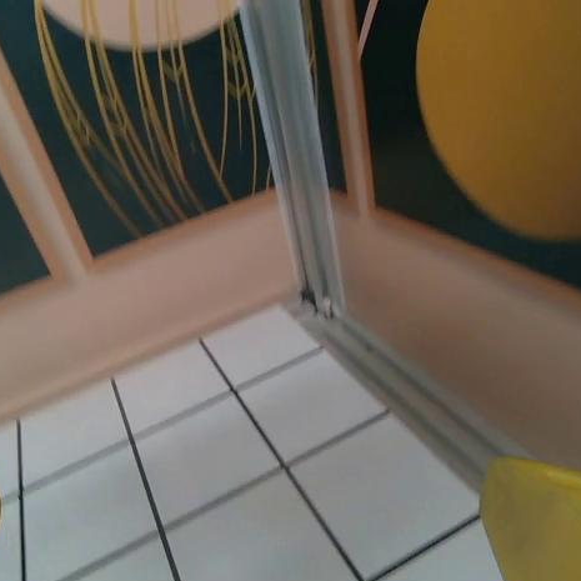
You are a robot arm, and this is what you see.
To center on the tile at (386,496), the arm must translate right.
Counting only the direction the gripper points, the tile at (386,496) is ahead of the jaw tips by 17 cm.
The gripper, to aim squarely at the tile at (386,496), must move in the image down.
